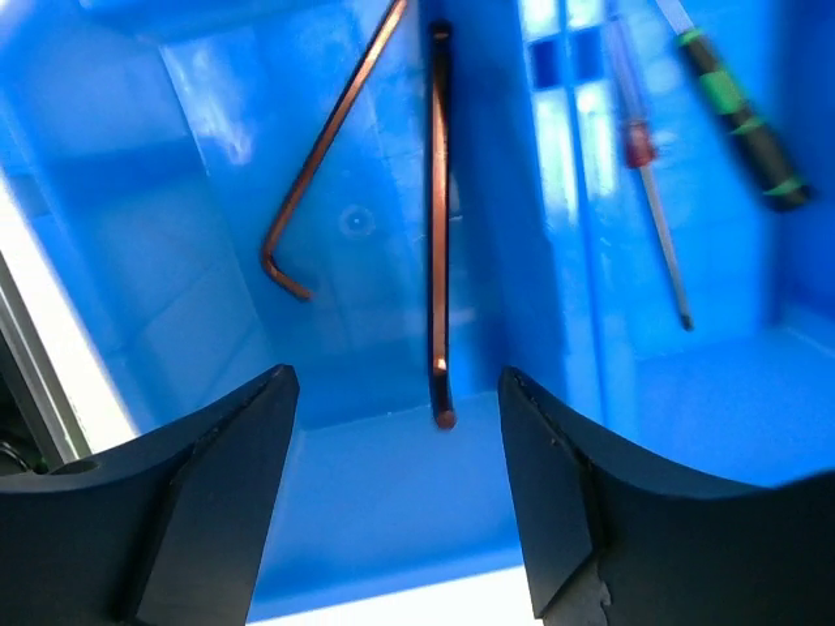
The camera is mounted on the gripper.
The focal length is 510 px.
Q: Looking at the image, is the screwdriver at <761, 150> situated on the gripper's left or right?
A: right
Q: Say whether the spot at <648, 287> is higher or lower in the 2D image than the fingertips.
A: higher
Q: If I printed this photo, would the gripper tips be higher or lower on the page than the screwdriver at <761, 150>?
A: lower
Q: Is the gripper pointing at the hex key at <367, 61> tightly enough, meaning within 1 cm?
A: no
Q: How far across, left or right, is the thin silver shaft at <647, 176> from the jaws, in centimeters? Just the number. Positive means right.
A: 11.5
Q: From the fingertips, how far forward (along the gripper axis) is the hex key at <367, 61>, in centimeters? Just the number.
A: 14.5
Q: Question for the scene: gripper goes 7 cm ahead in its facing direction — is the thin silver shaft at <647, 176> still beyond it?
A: yes
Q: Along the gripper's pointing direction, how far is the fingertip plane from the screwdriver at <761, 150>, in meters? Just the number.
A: 0.125
